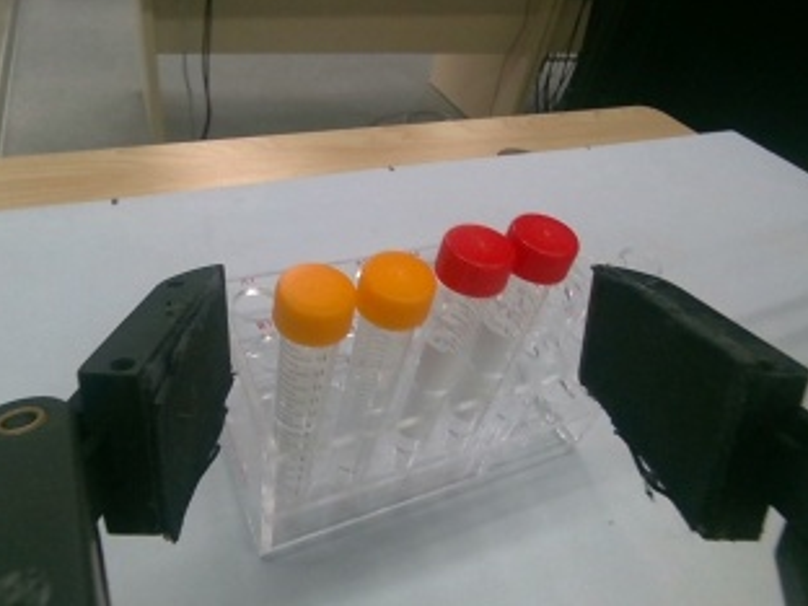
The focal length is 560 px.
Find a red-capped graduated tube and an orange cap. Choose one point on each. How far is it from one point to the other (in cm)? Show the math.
Red-capped graduated tube: at (472, 262), depth: about 15.1 cm
Orange cap: at (314, 296), depth: about 14.2 cm
Difference in the image plane: about 4.3 cm
Depth difference = 15.1 - 14.2 = 0.9 cm
Total distance = sqrt(difference in the image plane^2 + depth difference^2) = sqrt(4.3^2 + 0.9^2) = 4.4 cm
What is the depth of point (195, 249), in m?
0.335
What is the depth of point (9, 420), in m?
0.066
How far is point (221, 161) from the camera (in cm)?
44.5
